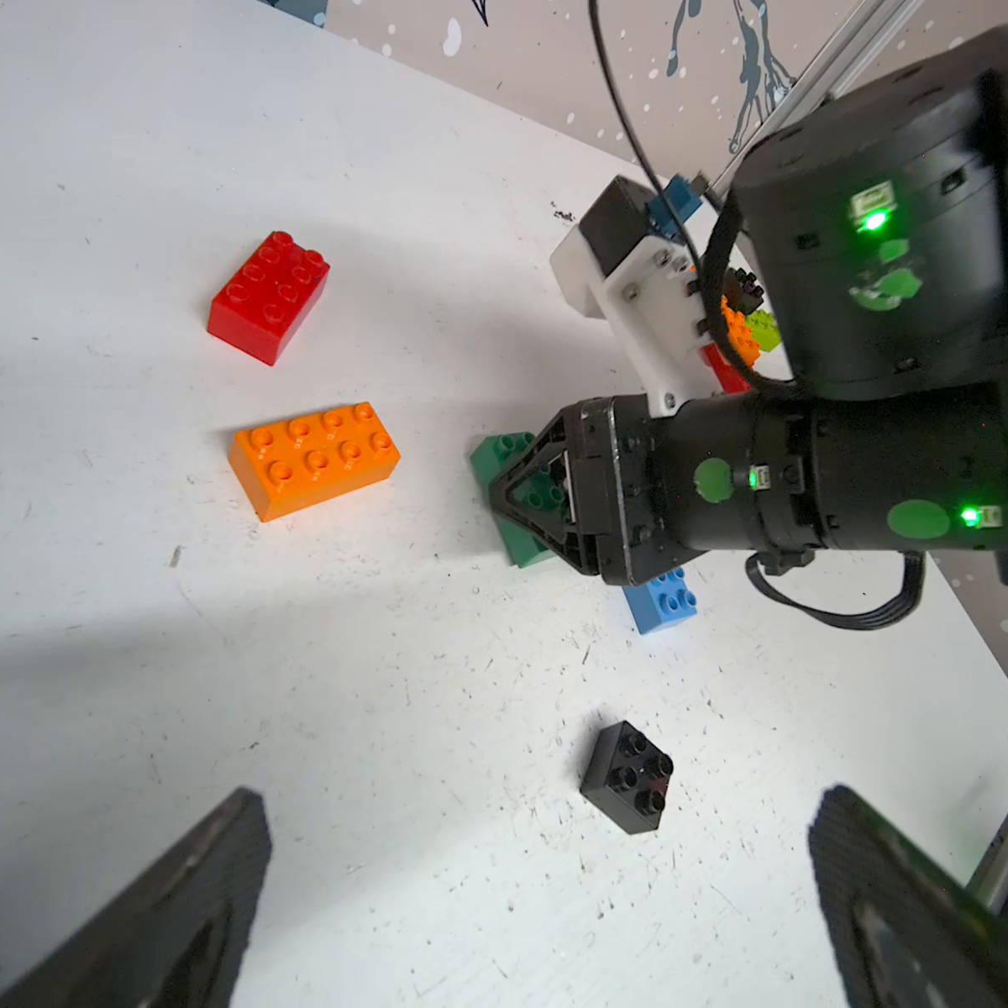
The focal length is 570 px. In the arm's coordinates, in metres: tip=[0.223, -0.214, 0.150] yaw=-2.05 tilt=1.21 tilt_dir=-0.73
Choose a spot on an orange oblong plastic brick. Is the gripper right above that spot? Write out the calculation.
Orange oblong plastic brick: at (303, 459)
Spot straight below the gripper: (316, 889)
Error right in the picture ≈ -0.045 m
Error up in the picture ≈ 0.138 m
Picture right, in the arm's axes = (cos(yaw), sin(yaw)) = (cos(-2.05), sin(-2.05)) = (-0.461, -0.887)
Picture up, in the arm's axes = (-sin(yaw), cos(yaw)) = (0.887, -0.461)
Move = error right * picture right + error up * picture up = -0.045 * (-0.461, -0.887) + 0.138 * (0.887, -0.461) = (0.143, -0.024) m
Goal = tip + move = (0.223, -0.214) + (0.143, -0.024) = (0.366, -0.238) m
Distance to move = sqrt(0.143^2 + (-0.024)^2) = 0.145 m
Lined up (within 0.02 m)? 0.145 >= 0.02, so no
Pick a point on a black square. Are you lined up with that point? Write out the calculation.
Black square: at (628, 771)
Spot straight below the gripper: (316, 889)
Error right in the picture ≈ 0.118 m
Error up in the picture ≈ 0.044 m
Picture right, in the arm's axes = (cos(yaw), sin(yaw)) = (cos(-2.05), sin(-2.05)) = (-0.461, -0.887)
Picture up, in the arm's axes = (-sin(yaw), cos(yaw)) = (0.887, -0.461)
Move = error right * picture right + error up * picture up = 0.118 * (-0.461, -0.887) + 0.044 * (0.887, -0.461) = (-0.015, -0.125) m
Goal = tip + move = (0.223, -0.214) + (-0.015, -0.125) = (0.208, -0.339) m
Distance to move = sqrt((-0.015)^2 + (-0.125)^2) = 0.126 m
Lined up (within 0.02 m)? 0.126 >= 0.02, so no
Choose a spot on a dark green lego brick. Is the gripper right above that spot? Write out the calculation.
Dark green lego brick: at (500, 449)
Spot straight below the gripper: (316, 889)
Error right in the picture ≈ 0.045 m
Error up in the picture ≈ 0.184 m
Picture right, in the arm's axes = (cos(yaw), sin(yaw)) = (cos(-2.05), sin(-2.05)) = (-0.461, -0.887)
Picture up, in the arm's axes = (-sin(yaw), cos(yaw)) = (0.887, -0.461)
Move = error right * picture right + error up * picture up = 0.045 * (-0.461, -0.887) + 0.184 * (0.887, -0.461) = (0.142, -0.125) m
Goal = tip + move = (0.223, -0.214) + (0.142, -0.125) = (0.365, -0.339) m
Distance to move = sqrt(0.142^2 + (-0.125)^2) = 0.189 m
Lined up (within 0.02 m)? 0.189 >= 0.02, so no
